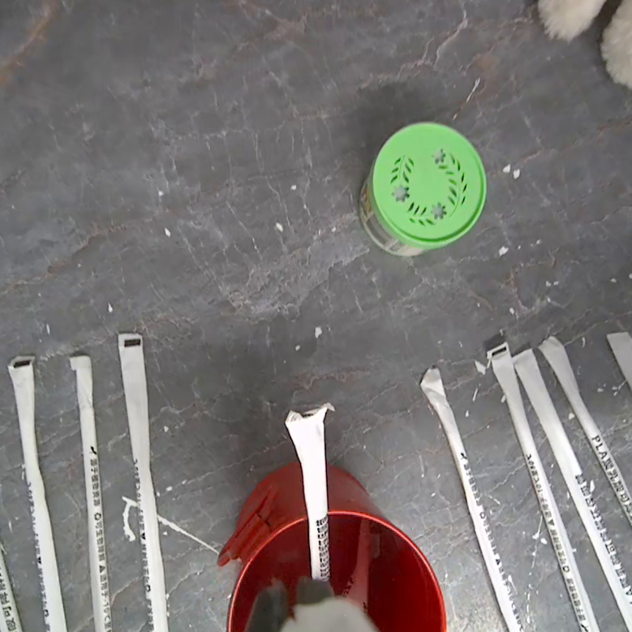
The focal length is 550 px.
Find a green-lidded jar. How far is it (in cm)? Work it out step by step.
Location: (421, 195)
Opposite edges: (373, 166), (476, 220)
Size in pixels = sqrt((476 - 373)**2 + (220 - 166)**2) = 116 px
True size ~ 6.6 cm
Depth = focal length * true size / size in pixels = 550 * 6.6 / 116 = 31.3 cm
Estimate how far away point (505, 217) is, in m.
0.372
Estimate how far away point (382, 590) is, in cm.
28.7
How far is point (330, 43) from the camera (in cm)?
37.1
